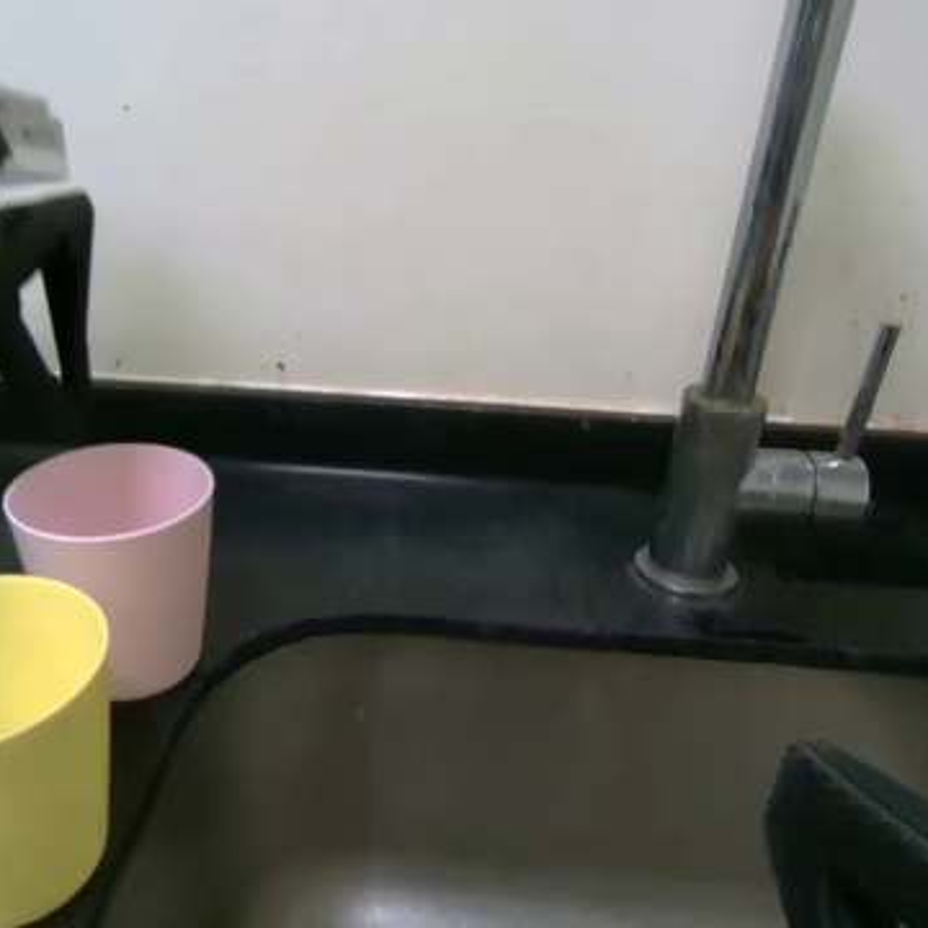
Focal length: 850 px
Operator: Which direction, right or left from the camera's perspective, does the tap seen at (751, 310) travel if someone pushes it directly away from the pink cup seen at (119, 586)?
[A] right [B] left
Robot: [A] right
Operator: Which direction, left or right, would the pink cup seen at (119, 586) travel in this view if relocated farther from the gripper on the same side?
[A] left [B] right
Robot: [A] left
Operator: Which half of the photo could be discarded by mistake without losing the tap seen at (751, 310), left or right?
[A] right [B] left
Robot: [B] left
